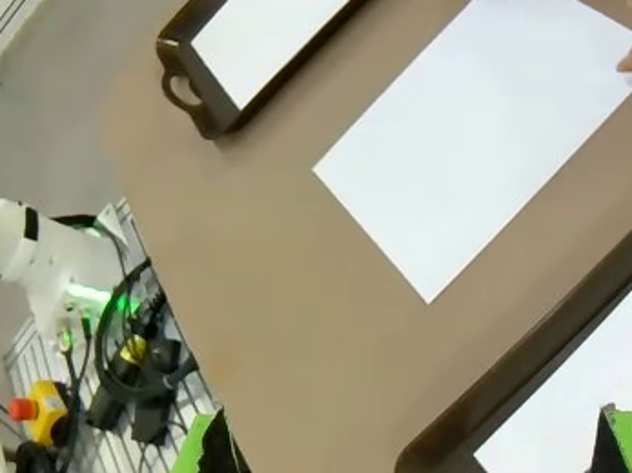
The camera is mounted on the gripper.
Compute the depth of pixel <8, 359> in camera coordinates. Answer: It's roughly 47.5in from the lens.
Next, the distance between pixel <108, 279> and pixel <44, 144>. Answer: 98.9in
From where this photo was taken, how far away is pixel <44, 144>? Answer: Pixel <44, 144> sits about 126.1in away.
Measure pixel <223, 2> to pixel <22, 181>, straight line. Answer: They're about 107.8in apart.
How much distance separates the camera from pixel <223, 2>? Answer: Around 35.2in.
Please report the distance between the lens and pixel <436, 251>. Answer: Looks like 21.8in.
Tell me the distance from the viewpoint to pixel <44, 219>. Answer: Estimated at 37.1in.
